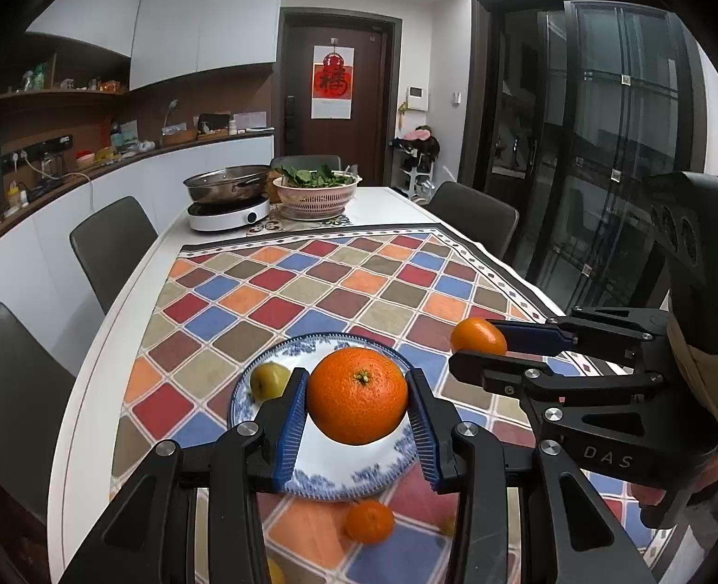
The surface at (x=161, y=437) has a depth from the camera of 228 millimetres.
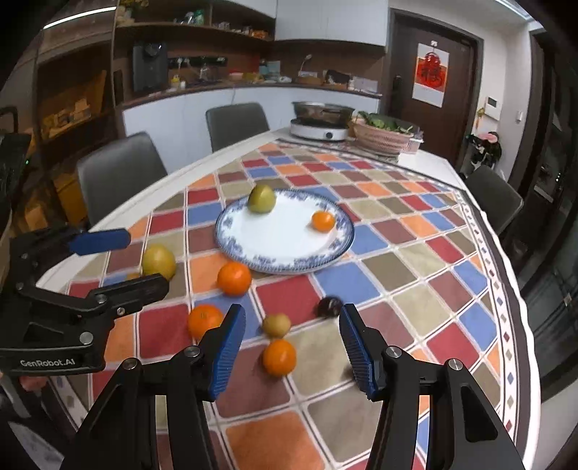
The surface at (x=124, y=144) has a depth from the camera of 625 millimetres.
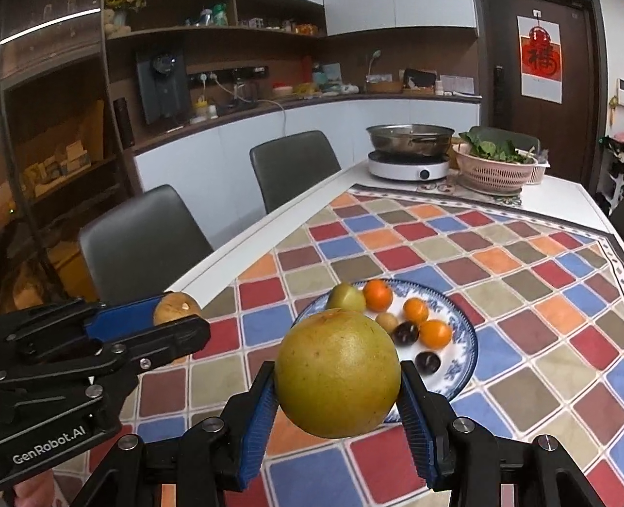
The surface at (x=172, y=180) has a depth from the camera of 971 millimetres.
